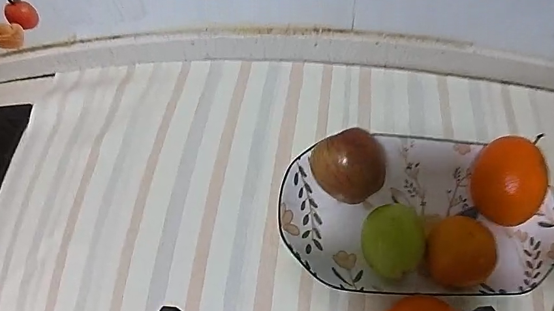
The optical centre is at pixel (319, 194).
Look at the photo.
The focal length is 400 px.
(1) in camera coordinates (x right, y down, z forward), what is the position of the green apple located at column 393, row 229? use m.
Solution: (0.053, 0.023, 0.309)
